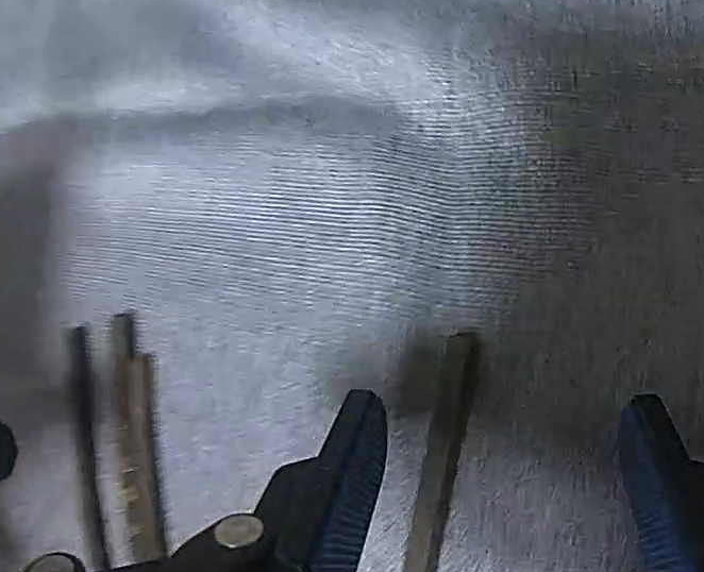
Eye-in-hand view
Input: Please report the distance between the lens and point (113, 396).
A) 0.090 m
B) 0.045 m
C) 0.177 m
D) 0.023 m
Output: C)
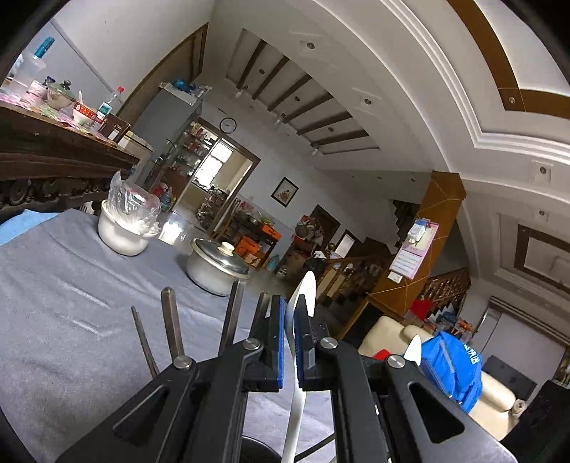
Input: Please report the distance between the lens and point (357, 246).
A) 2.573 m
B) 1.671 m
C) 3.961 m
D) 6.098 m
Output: D)
